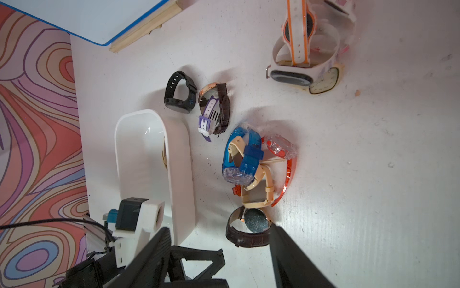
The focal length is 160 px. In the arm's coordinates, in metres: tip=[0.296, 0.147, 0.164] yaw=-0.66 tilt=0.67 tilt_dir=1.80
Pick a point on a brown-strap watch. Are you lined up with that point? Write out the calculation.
Brown-strap watch: at (249, 235)
Going straight down, the gripper lands at: (281, 176)
Gap right in the picture ≈ -0.031 m
Gap up in the picture ≈ -0.069 m
Picture right, in the arm's axes = (cos(yaw), sin(yaw)) = (cos(-0.66), sin(-0.66)) = (0.790, -0.613)
Picture up, in the arm's axes = (-sin(yaw), cos(yaw)) = (0.613, 0.790)
Move = gap right × picture right + gap up × picture up = -0.031 × (0.790, -0.613) + (-0.069) × (0.613, 0.790) = (-0.067, -0.036) m
Goal = tip + move = (0.296, 0.147) + (-0.067, -0.036) = (0.229, 0.111) m
Length of the move = √((-0.067)² + (-0.036)²) = 0.076 m
Lined up (within 0.02 m)? 0.076 ≥ 0.02, so no
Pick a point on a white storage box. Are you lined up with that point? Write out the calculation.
White storage box: at (178, 174)
Going straight down, the gripper lands at: (281, 176)
Gap right in the picture ≈ -0.159 m
Gap up in the picture ≈ -0.009 m
Picture right, in the arm's axes = (cos(yaw), sin(yaw)) = (cos(-0.66), sin(-0.66)) = (0.790, -0.613)
Picture up, in the arm's axes = (-sin(yaw), cos(yaw)) = (0.613, 0.790)
Move = gap right × picture right + gap up × picture up = -0.159 × (0.790, -0.613) + (-0.009) × (0.613, 0.790) = (-0.131, 0.090) m
Goal = tip + move = (0.296, 0.147) + (-0.131, 0.090) = (0.165, 0.237) m
Length of the move = √((-0.131)² + 0.090²) = 0.159 m
Lined up (within 0.02 m)? 0.159 ≥ 0.02, so no
